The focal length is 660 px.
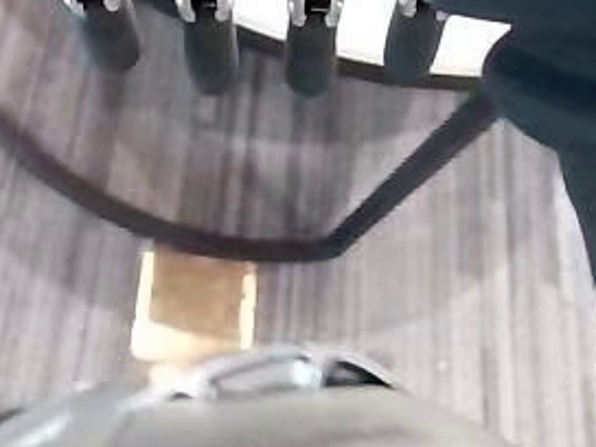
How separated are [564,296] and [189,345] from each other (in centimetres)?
35.7

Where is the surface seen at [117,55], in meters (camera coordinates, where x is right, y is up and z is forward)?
(-0.043, 0.040, 0.156)

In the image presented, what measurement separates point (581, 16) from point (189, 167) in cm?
51.5

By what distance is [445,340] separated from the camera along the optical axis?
574mm

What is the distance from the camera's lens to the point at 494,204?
25.23 inches

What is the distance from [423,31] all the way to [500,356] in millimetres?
440

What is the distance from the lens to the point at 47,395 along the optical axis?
1.529ft

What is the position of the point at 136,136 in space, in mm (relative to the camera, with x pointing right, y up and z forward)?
(-137, 73, 555)

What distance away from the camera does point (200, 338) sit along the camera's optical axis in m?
0.512

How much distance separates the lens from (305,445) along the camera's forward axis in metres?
0.135

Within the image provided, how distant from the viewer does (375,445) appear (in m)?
0.126

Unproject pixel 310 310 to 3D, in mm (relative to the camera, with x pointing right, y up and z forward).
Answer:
(10, -73, 548)

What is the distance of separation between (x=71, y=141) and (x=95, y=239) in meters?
0.087

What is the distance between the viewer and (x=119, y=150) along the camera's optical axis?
0.547 m

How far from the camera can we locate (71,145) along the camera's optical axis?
53.6 cm

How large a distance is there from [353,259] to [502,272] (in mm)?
148

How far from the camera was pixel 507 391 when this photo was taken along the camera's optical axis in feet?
1.885

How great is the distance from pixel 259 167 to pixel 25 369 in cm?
25.1
